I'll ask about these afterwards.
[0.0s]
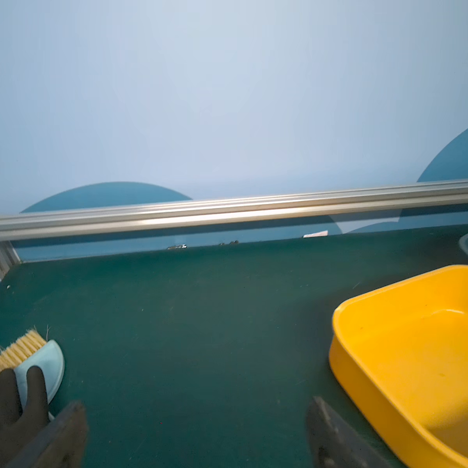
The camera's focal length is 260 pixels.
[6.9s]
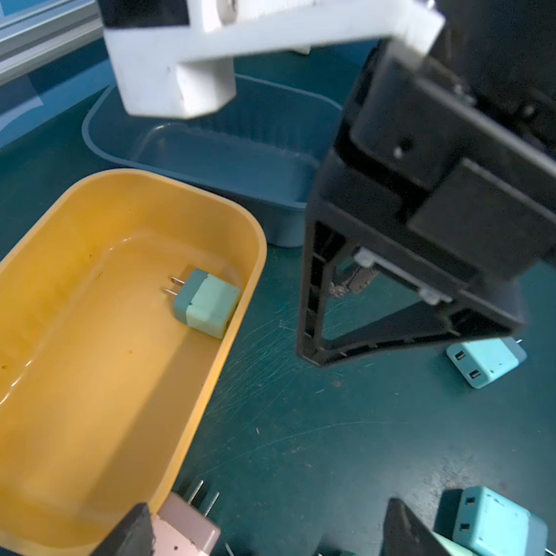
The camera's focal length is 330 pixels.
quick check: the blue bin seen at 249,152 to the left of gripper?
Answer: Yes
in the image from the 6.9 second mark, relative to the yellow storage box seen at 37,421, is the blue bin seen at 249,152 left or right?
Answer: Right
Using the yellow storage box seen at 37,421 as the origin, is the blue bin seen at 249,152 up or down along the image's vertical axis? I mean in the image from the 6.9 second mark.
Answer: Up
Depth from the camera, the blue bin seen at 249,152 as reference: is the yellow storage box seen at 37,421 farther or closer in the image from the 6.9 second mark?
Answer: Closer
